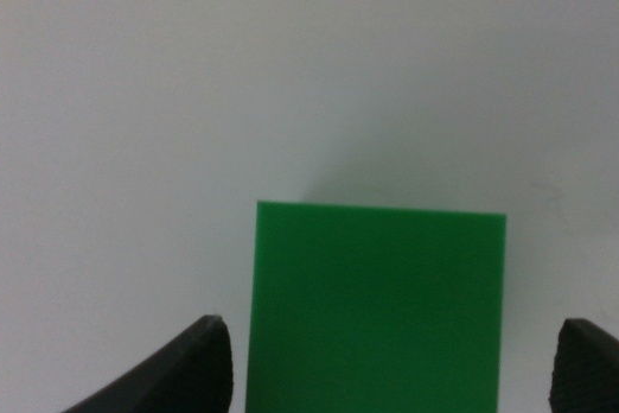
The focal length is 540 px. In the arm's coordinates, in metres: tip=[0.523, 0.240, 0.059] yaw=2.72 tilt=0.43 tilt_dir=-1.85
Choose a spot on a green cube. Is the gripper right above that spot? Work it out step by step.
Green cube: pixel (377, 292)
Spot straight below the gripper: (393, 355)
Gap right in the picture: about -0.003 m
Gap up in the picture: about 0.014 m
Picture right, in the arm's axes = (cos(yaw), sin(yaw)) = (cos(2.72), sin(2.72)) = (-0.912, 0.409)
Picture up, in the arm's axes = (-sin(yaw), cos(yaw)) = (-0.409, -0.912)
Move = gap right * picture right + gap up * picture up = -0.003 * (-0.912, 0.409) + 0.014 * (-0.409, -0.912) = (-0.003, -0.014) m
New position = tip + move = (0.523, 0.240) + (-0.003, -0.014) = (0.520, 0.226) m
Distance to move = sqrt((-0.003)^2 + (-0.014)^2) = 0.014 m
Lined up (within 0.02 m)? 0.014 < 0.02, so yes
